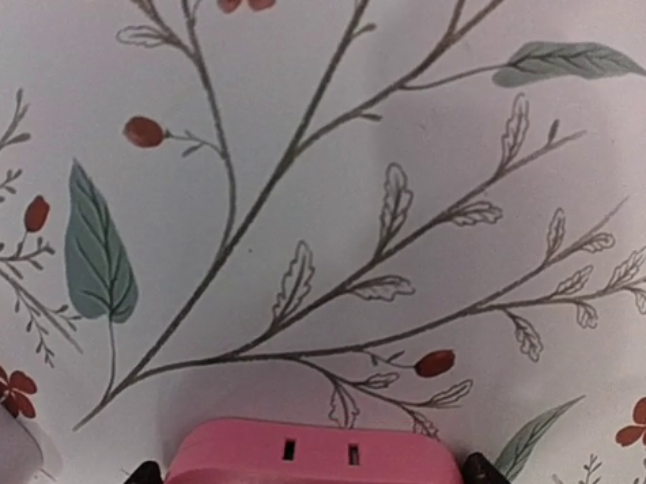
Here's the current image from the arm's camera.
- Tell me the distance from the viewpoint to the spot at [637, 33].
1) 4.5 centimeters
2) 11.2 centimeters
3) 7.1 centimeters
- 3) 7.1 centimeters
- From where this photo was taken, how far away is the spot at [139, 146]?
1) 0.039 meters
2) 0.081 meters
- 2) 0.081 meters
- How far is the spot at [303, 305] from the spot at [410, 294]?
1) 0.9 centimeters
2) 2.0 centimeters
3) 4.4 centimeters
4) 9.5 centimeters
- 2) 2.0 centimeters
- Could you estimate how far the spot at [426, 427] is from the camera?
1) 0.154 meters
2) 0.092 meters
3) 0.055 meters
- 2) 0.092 meters
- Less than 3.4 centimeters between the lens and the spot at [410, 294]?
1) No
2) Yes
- 1) No
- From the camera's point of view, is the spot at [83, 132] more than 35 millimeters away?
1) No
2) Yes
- 2) Yes
